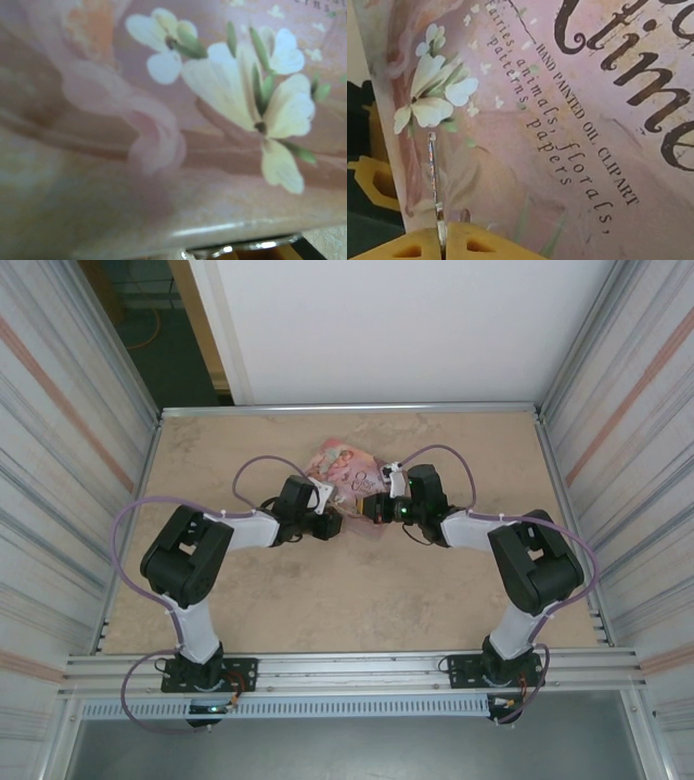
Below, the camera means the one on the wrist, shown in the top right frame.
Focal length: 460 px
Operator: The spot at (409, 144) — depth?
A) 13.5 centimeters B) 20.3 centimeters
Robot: A) 13.5 centimeters
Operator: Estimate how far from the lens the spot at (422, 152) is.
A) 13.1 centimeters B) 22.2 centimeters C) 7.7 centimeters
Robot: A) 13.1 centimeters
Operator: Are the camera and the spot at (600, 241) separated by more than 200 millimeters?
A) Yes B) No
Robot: B) No
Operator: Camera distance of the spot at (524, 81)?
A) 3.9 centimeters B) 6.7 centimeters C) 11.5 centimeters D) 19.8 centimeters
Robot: C) 11.5 centimeters
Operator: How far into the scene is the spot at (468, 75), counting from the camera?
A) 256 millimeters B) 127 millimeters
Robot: B) 127 millimeters
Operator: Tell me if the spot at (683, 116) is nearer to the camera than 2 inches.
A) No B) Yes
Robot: A) No
